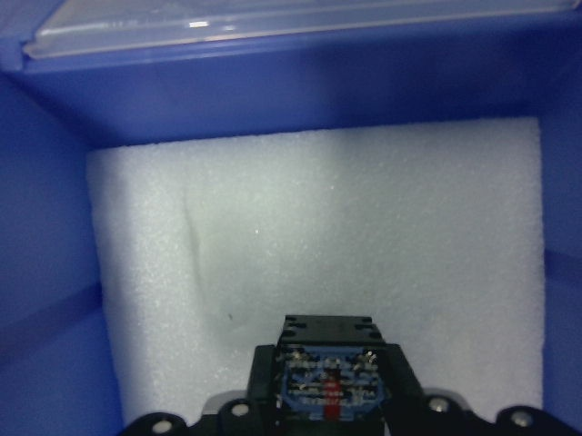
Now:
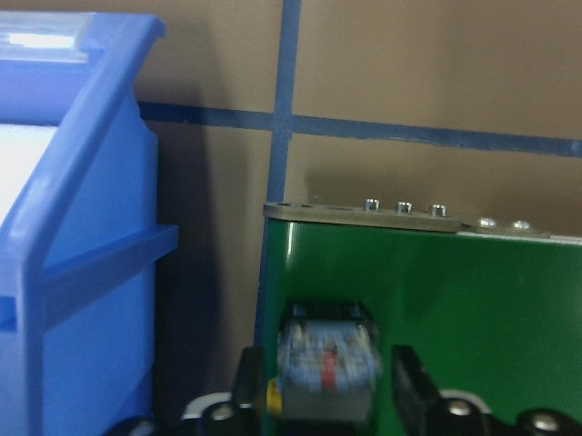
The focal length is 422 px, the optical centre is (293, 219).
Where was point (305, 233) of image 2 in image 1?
out of view
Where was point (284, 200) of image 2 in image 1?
out of view
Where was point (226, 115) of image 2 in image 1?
out of view
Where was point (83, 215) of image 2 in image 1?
out of view
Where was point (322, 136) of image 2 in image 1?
out of view
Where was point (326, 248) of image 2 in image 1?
out of view
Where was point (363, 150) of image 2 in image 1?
out of view
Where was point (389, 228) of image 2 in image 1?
out of view
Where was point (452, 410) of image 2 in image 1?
on the gripper
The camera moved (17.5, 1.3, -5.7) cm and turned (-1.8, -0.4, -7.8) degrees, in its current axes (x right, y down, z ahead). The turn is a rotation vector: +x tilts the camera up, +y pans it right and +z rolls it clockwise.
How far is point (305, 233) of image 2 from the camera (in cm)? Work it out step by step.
In image 1: out of view, so can't triangulate
Depth by eye ≈ 17.2 cm
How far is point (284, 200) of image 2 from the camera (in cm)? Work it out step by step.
In image 1: out of view, so can't triangulate
Depth by eye ≈ 24.3 cm
